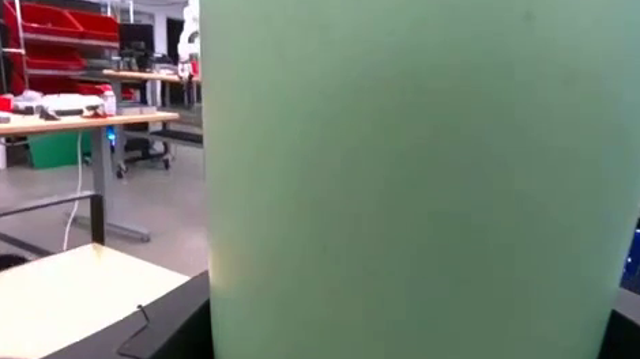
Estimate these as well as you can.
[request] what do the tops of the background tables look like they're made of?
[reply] Light wood or wood laminate
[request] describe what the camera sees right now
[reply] A big pale green surface very close to the lens blocks most of the view. To the left there's a workshop or lab with wooden-topped tables, red bins on a rack and a grey floor. A pale board or tabletop is in the lower left.
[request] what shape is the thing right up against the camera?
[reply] It looks roughly like a cylinder, with nearly straight sides that narrow slightly toward the bottom.
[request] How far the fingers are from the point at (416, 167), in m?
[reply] That's about 0.064 meters.
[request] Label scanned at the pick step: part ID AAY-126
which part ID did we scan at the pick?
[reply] AAY-126
